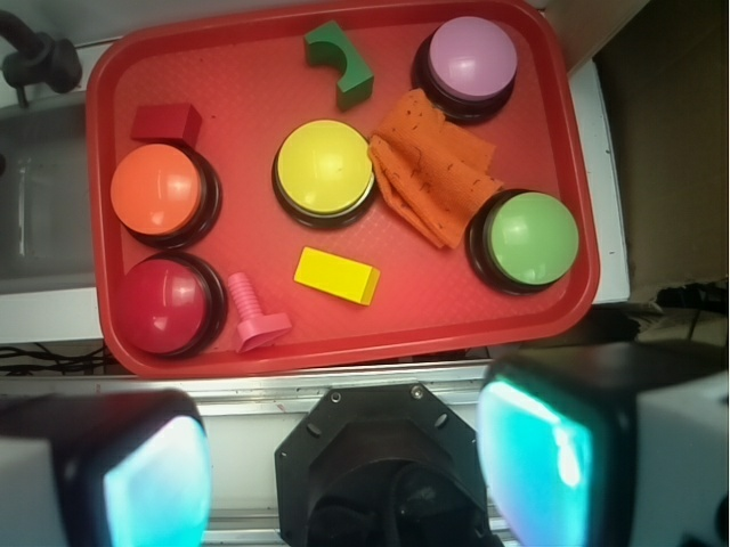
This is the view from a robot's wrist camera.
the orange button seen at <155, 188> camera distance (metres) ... 0.273
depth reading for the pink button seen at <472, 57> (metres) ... 0.280
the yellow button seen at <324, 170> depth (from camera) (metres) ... 0.273
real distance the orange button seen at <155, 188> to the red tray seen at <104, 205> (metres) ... 0.059
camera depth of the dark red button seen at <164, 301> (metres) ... 0.275
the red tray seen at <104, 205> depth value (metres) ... 0.295
